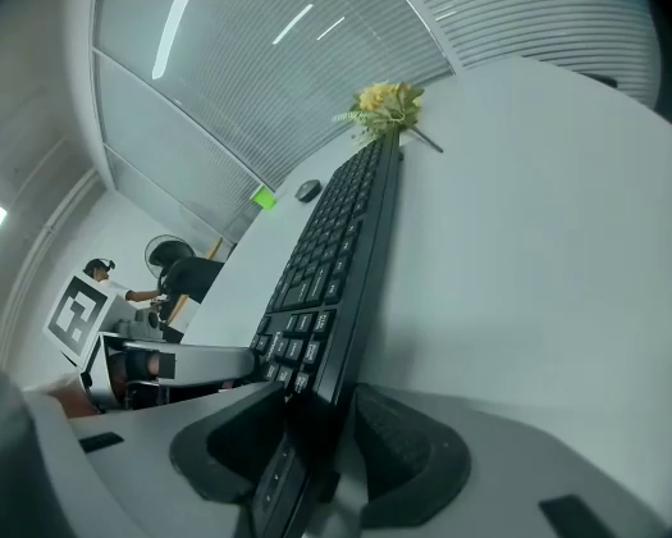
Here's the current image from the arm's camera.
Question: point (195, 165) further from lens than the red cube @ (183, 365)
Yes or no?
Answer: There isn't a red cube in this view.

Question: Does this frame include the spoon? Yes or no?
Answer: No.

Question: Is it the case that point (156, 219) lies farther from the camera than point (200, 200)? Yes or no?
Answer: Yes.

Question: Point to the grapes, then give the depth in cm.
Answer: This photo doesn't show any grapes.

